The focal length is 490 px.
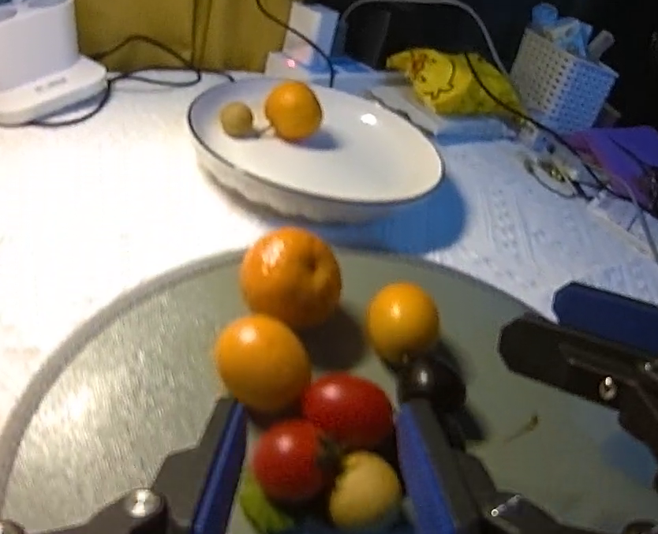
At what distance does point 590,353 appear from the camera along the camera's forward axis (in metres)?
0.120

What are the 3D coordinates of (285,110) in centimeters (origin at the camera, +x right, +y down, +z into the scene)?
(-3.0, -10.8, 32.0)

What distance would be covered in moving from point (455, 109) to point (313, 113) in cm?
17.6

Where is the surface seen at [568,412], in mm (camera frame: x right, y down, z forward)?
(122, 73, 216)

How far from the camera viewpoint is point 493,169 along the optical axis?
419 millimetres

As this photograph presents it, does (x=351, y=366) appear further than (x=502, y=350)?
Yes

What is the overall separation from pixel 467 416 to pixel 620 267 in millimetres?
245

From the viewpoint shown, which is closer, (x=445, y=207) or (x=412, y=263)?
(x=412, y=263)

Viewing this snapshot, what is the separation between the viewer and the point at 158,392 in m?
0.172

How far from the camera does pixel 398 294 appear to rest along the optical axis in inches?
8.15

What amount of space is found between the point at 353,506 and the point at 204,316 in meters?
0.108

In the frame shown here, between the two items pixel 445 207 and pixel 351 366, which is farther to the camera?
pixel 445 207

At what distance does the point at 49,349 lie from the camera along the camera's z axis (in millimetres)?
172

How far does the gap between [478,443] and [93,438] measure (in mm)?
155

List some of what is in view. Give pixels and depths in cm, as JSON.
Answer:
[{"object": "small yellow fruit", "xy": [364, 489], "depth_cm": 14.2}]

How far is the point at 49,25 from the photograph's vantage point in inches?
11.73

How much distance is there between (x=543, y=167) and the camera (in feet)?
1.492

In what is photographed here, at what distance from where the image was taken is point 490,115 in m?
0.469
